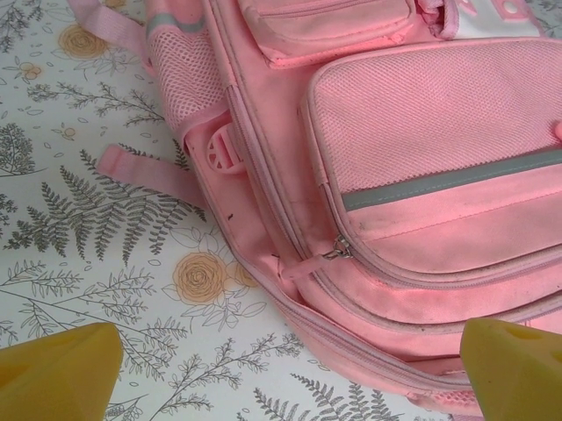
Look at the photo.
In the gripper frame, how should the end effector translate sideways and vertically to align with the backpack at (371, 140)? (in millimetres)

49 millimetres to the right, then 22 millimetres up.

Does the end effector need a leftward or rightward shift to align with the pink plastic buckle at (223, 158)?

Left.

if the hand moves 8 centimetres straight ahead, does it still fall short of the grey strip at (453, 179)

Yes.

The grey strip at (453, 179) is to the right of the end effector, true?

Yes.

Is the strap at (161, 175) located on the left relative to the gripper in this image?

Yes.

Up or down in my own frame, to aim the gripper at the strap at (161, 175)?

Down.

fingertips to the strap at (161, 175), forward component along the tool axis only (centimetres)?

19.4 centimetres.

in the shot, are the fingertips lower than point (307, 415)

No.

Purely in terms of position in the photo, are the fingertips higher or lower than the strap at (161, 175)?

Lower.

